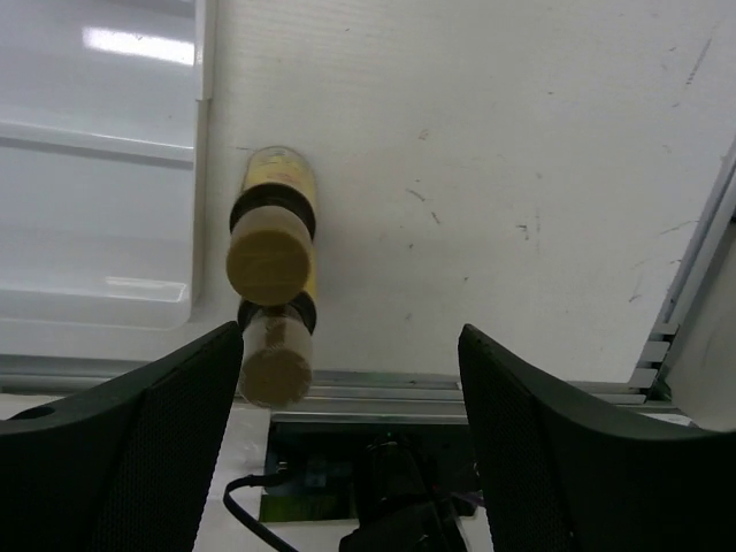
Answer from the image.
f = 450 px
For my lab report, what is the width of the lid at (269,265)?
Just about 2.6 cm.
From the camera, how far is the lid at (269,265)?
I'd say 14.7 cm.
